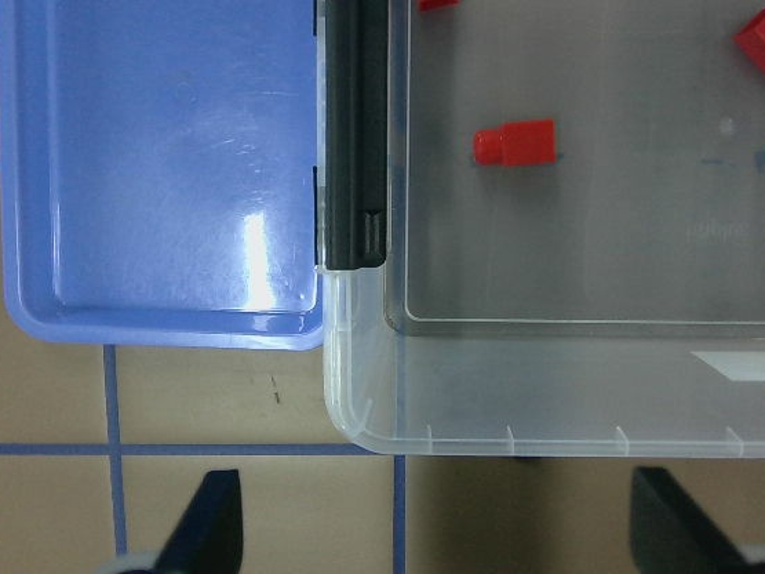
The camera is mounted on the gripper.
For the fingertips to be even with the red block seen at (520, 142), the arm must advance 12 in.
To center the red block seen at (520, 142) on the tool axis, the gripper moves 3 in right and 4 in up.
